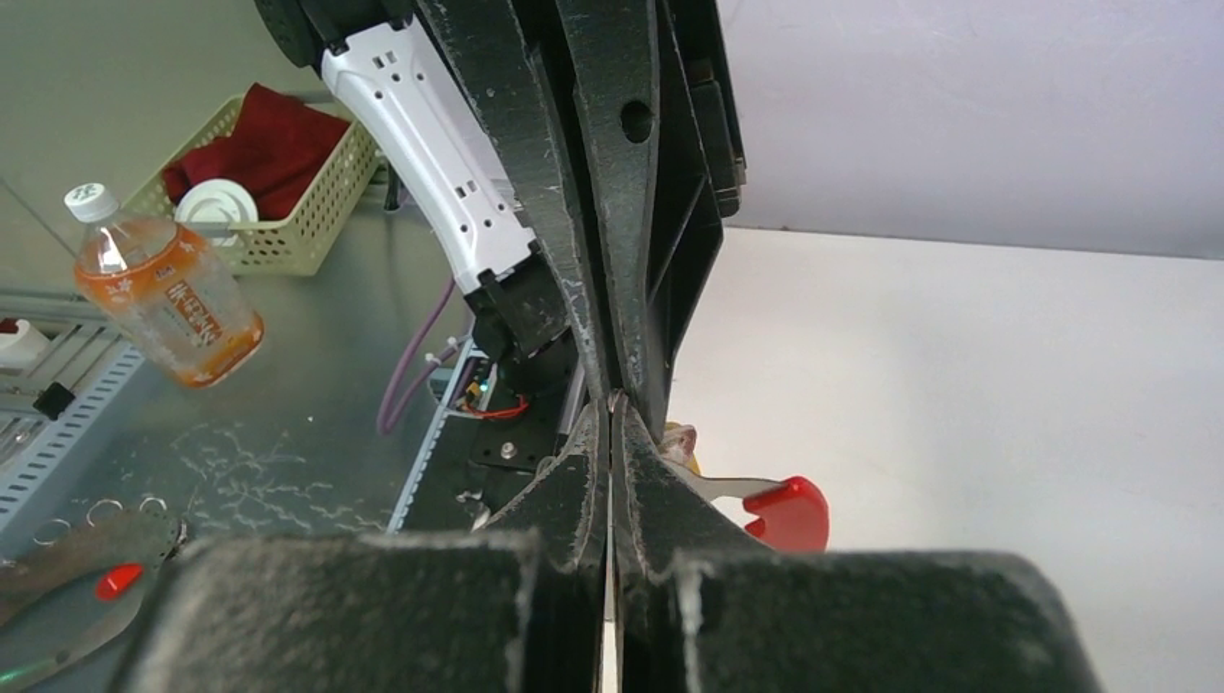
### If the hand sits mid-frame, which side of it, left or right, has more room to spare because of the orange drink bottle seen at (168, 311)?
Right

### If the image were cropped to keep only x >= width / 2, would the part of the yellow basket seen at (266, 179) be cut out?
Yes

### Which way should the camera pan to push the orange drink bottle seen at (168, 311) out of the frame as quickly as possible: right or left?
Right

